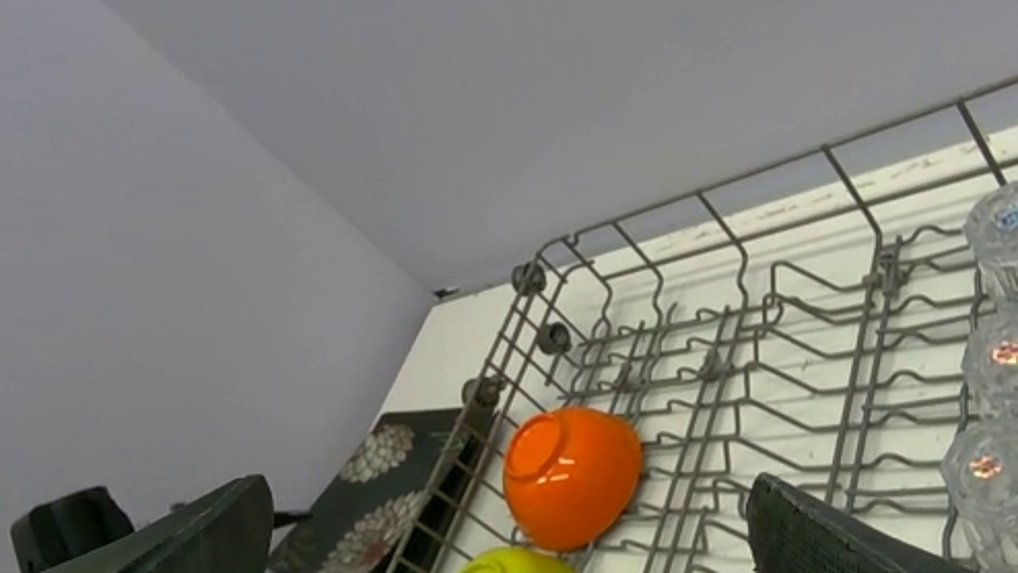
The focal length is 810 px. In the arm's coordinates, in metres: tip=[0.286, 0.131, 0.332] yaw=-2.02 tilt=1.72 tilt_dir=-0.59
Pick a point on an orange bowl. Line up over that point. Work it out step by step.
Orange bowl: at (573, 456)
Going straight down, the gripper lands: below the picture
Error right in the picture ~ -0.159 m
Error up in the picture ~ 0.310 m
Picture right, in the arm's axes = (cos(yaw), sin(yaw)) = (cos(-2.02), sin(-2.02)) = (-0.434, -0.901)
Picture up, in the arm's axes = (-sin(yaw), cos(yaw)) = (0.901, -0.434)
Move = error right * picture right + error up * picture up = -0.159 * (-0.434, -0.901) + 0.310 * (0.901, -0.434) = (0.348, 0.009) m
New position = tip + move = (0.286, 0.131) + (0.348, 0.009) = (0.634, 0.140) m
Length of the move = sqrt(0.348**2 + 0.009**2) = 0.348 m
Lined up before moving (within 0.02 m)? 0.348 >= 0.02, so no
